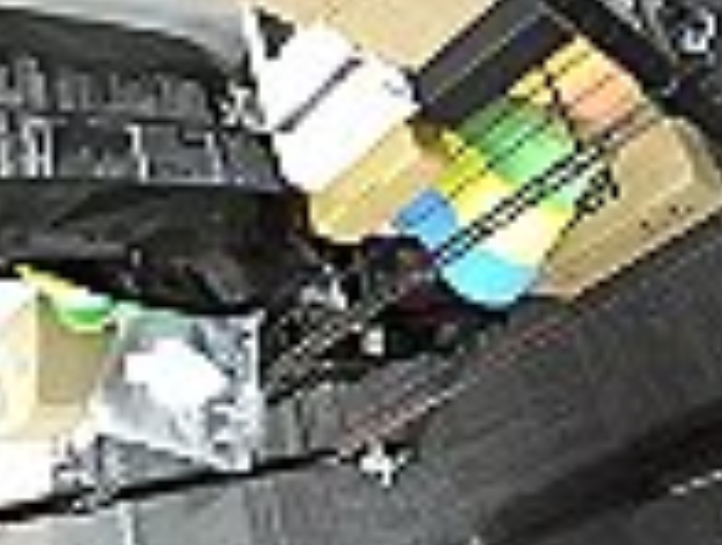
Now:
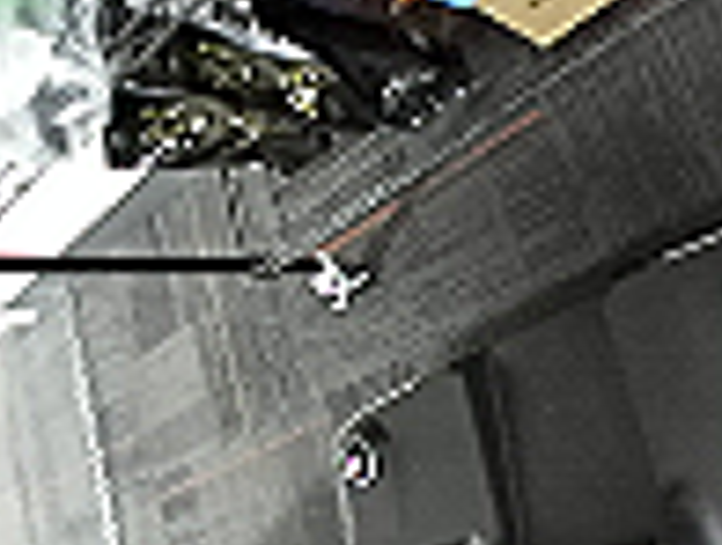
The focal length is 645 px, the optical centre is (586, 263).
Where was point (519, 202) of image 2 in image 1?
[543, 394]
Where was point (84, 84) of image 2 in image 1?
[249, 408]
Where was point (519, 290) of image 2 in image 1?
[543, 474]
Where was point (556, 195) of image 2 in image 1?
[576, 390]
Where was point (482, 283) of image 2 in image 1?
[509, 467]
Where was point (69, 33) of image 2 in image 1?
[239, 370]
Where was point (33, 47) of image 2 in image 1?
[204, 370]
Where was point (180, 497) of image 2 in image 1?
out of view
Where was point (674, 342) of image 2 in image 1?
out of view
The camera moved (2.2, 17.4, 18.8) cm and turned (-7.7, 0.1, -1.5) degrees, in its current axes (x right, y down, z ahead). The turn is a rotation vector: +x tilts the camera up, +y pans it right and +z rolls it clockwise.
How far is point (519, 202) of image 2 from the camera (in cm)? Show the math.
Match in image 1: (543, 394)
Lens distortion: small
Without the rotation = (543, 394) rotated by (7.7, -0.1, 1.5) degrees = (540, 304)
Disparity in y = 304 - 202 = 102 px
Pixels from centre = 304 - 263 = 41 px
Depth = (focal length * move down - pixels from centre * move ahead) / disparity = (645 * 17.4 - 41 * 18.8) / 102 = (11223 - 770.8) / 102 = 10452.2 / 102 = 102.5 cm
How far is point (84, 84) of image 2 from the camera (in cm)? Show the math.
Match in image 1: (249, 408)
Lens distortion: small
Without the rotation = (249, 408) rotated by (7.7, -0.1, 1.5) degrees = (252, 311)
Disparity in y = 311 - 84 = 227 px
Pixels from centre = 311 - 263 = 48 px
Depth = (focal length * move down - pixels from centre * move ahead) / disparity = (645 * 17.4 - 48 * 18.8) / 227 = (11223 - 902.4) / 227 = 10320.6 / 227 = 45.5 cm
